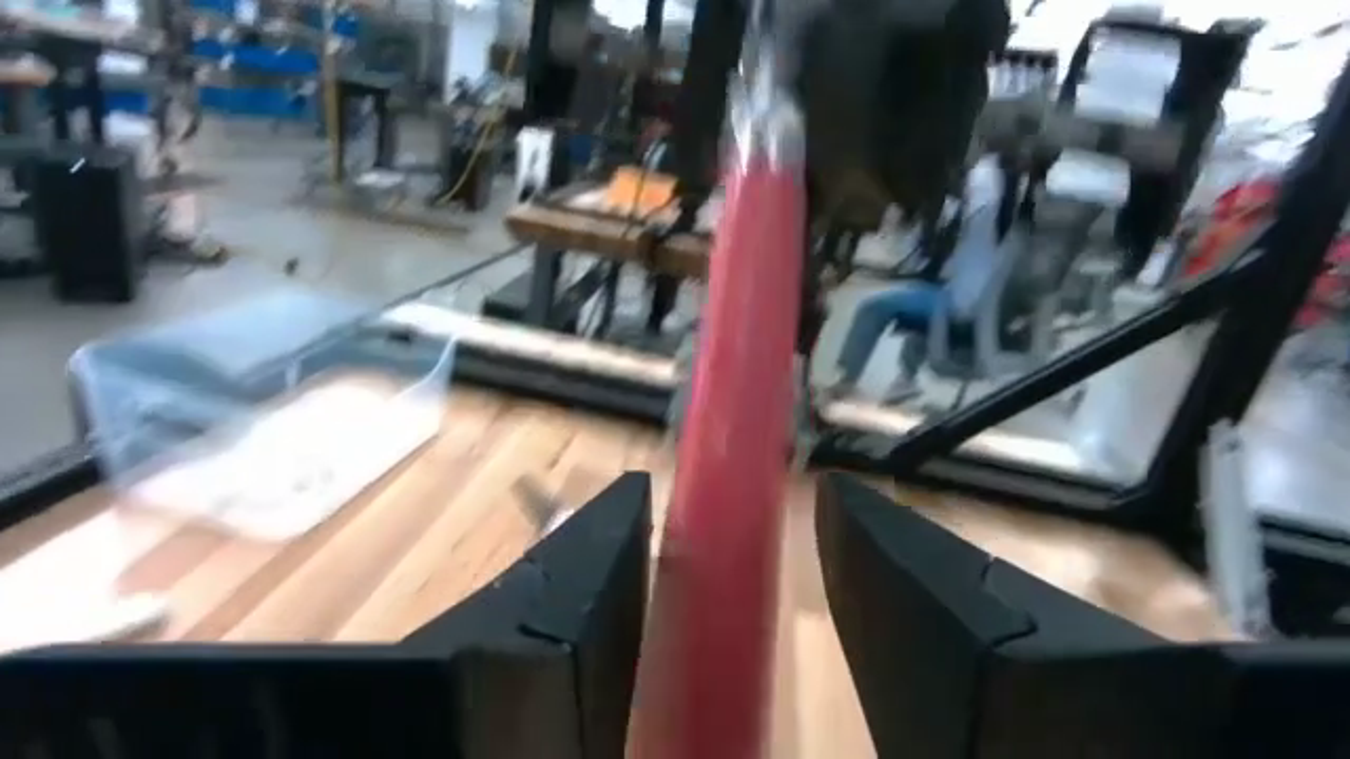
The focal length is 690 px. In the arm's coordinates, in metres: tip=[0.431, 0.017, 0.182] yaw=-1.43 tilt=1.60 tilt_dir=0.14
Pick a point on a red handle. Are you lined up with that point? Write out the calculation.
Red handle: at (728, 422)
Going straight down, the gripper lands at: (742, 504)
Error right in the image ≈ -0.005 m
Error up in the image ≈ -0.002 m
Image right, in the arm's axes = (cos(yaw), sin(yaw)) = (cos(-1.43), sin(-1.43)) = (0.140, -0.990)
Image up, in the arm's axes = (-sin(yaw), cos(yaw)) = (0.990, 0.140)
Move = error right * image right + error up * image up = -0.005 * (0.140, -0.990) + (-0.002) * (0.990, 0.140) = (-0.003, 0.005) m
New position = tip + move = (0.431, 0.017) + (-0.003, 0.005) = (0.428, 0.022) m
Distance to move = sqrt((-0.003)^2 + 0.005^2) = 0.006 m
Lined up (within 0.02 m)? 0.006 < 0.02, so yes
